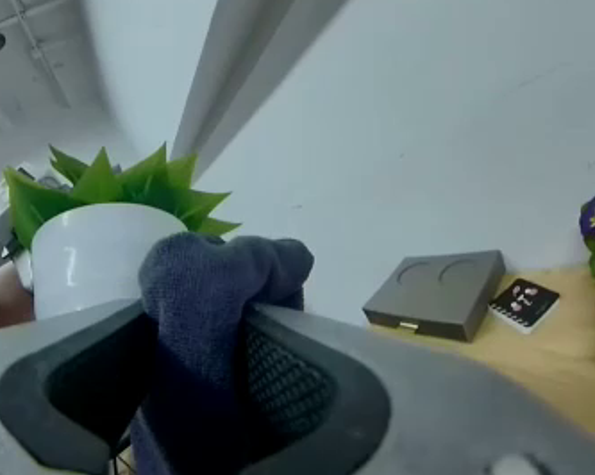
How far away from the viewer does the spot at pixel (188, 275) sit? Tell me briefly.

3.6 in or so.

farther from camera: the dark blue cloth at (208, 279) than the spot at pixel (431, 70)? Return a boolean.

False

What's the depth of the spot at pixel (50, 11) in this frame? Answer in a sentence.

It's 36.0 in away.

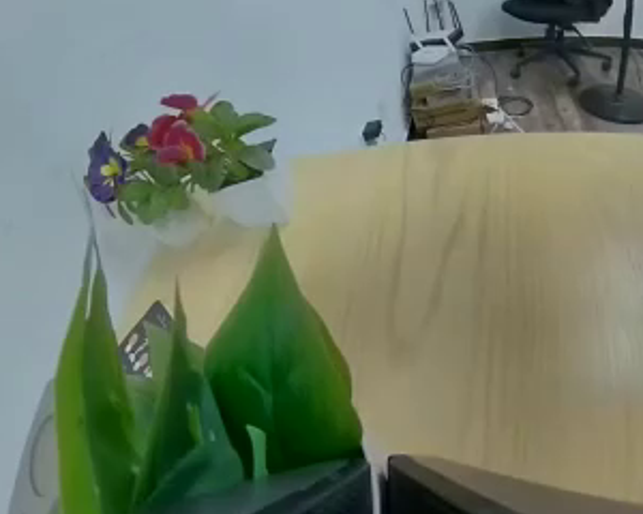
How far away from the viewer does the spot at pixel (596, 275) sit? Tell me briefly.

7.2 in or so.

farther from camera: the spot at pixel (532, 39) than the spot at pixel (138, 142)? Return a boolean.

True

What's the depth of the spot at pixel (367, 236) in this frame? Answer in a sentence.

It's 11.6 in away.

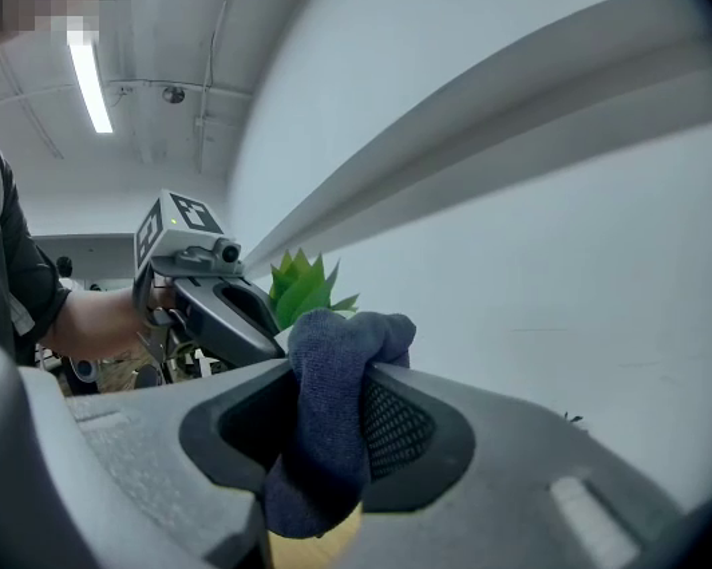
How far away from the viewer does the dark blue cloth at (328, 366) sit? Tell me briefly.

3.5 in or so.

farther from camera: the spot at pixel (317, 287) than the spot at pixel (185, 99)? Return a boolean.

False

What's the depth of the spot at pixel (396, 146) in this frame? Answer in a sentence.

It's 15.5 in away.

